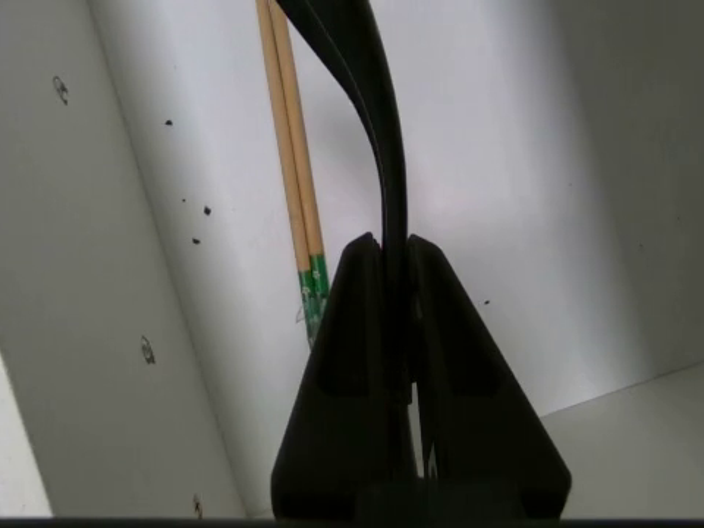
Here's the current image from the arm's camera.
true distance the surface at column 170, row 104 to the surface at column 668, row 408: 0.280 m
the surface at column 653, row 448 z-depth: 0.196 m
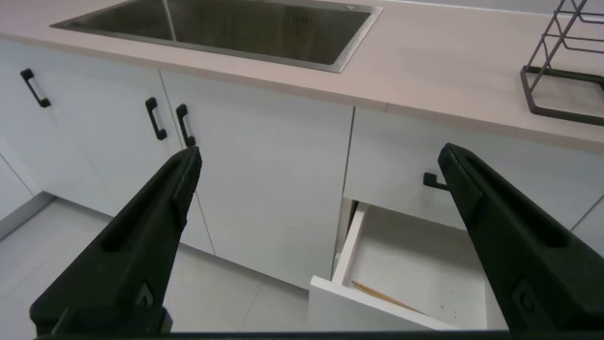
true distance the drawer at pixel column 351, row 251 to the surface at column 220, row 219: 0.412 m
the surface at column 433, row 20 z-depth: 0.815 m
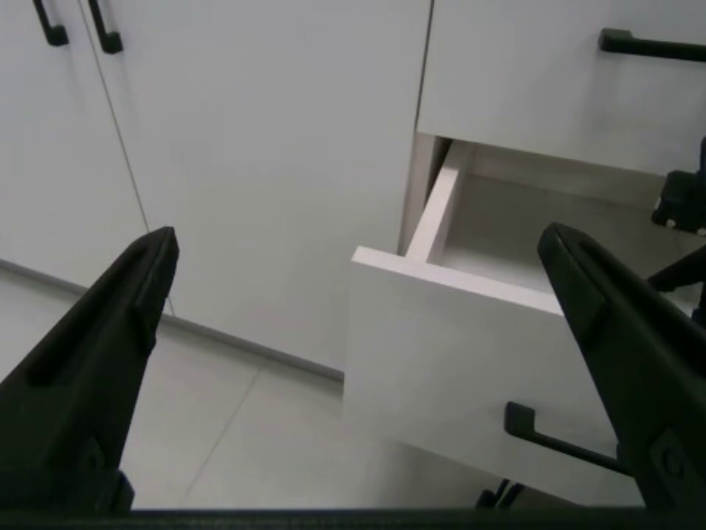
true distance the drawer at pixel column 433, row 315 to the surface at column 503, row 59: 0.235 m
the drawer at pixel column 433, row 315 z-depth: 0.370 m
